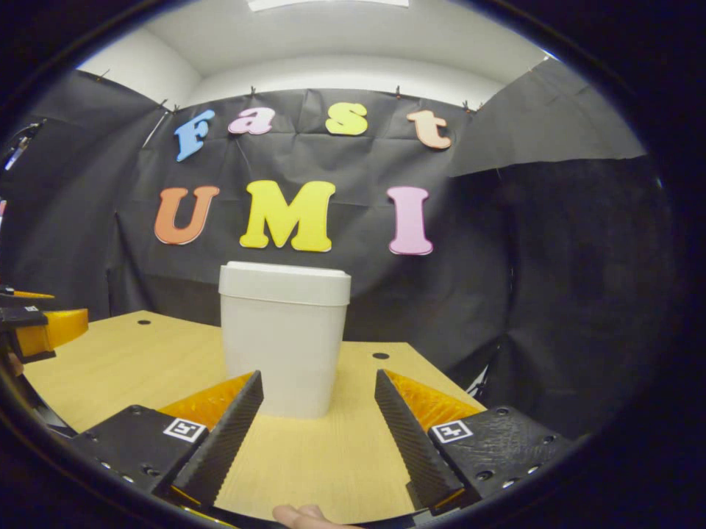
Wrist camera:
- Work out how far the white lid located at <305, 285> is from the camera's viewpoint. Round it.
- It's roughly 0.31 meters from the lens.
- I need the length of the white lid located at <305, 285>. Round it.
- It's 0.18 meters long.
